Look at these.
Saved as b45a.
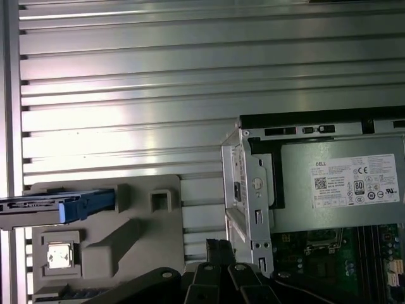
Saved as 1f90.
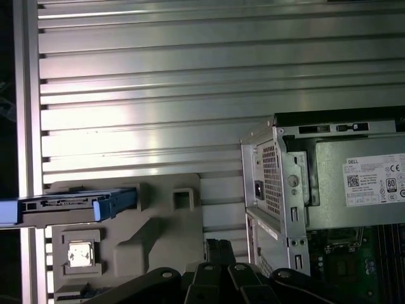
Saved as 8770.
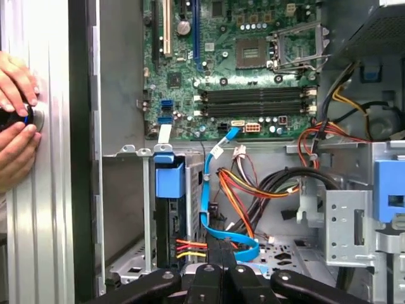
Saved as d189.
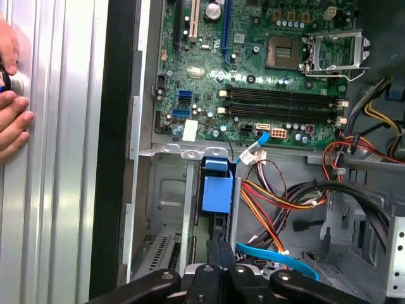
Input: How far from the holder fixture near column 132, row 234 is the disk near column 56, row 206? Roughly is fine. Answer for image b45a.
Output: Around 135 mm, point to point.
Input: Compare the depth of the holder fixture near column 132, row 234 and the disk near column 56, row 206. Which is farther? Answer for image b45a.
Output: I think the holder fixture.
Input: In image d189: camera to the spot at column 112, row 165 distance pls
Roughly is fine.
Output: Its depth is about 172 mm.
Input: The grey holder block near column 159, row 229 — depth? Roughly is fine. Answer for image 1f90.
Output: About 364 mm from the camera.
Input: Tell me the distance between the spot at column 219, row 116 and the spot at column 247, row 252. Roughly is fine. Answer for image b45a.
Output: 219 mm or so.
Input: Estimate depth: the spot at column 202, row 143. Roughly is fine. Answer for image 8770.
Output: 372 mm from the camera.
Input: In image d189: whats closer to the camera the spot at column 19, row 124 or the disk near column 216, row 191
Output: The disk near column 216, row 191 is the nearer one.
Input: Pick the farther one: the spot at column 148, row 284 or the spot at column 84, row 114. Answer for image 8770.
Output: The spot at column 84, row 114 is further away.
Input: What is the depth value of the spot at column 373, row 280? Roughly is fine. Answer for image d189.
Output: Looks like 245 mm.
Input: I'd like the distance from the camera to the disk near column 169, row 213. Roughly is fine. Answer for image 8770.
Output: The depth is 233 mm.
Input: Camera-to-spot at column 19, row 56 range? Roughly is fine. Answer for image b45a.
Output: Maybe 381 mm.
